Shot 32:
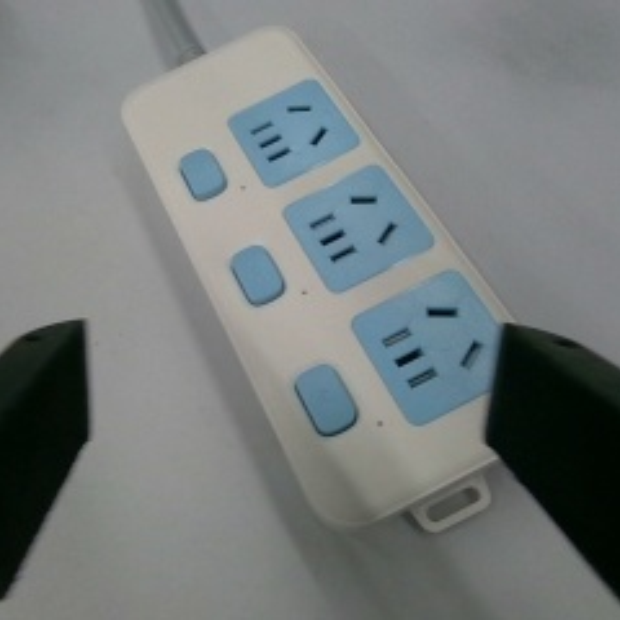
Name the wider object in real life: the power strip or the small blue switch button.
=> The power strip.
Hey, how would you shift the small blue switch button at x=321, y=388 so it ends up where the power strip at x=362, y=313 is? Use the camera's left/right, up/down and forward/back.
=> 1.2 cm right / 2.0 cm up / 0.6 cm forward.
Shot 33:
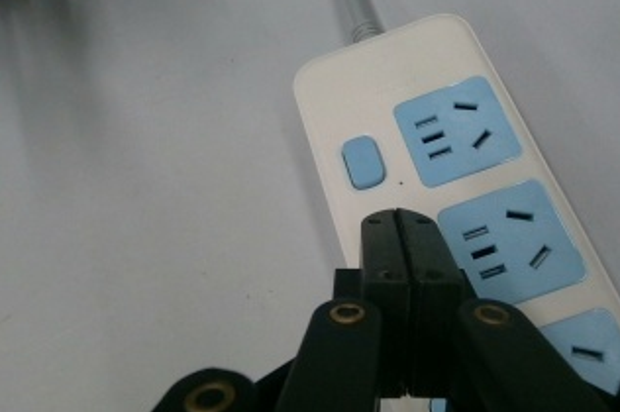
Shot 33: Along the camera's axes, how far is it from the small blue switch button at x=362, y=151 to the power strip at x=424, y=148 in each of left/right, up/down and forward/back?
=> 2.1 cm right / 0.1 cm up / 0.2 cm back.
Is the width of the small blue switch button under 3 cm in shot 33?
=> Yes.
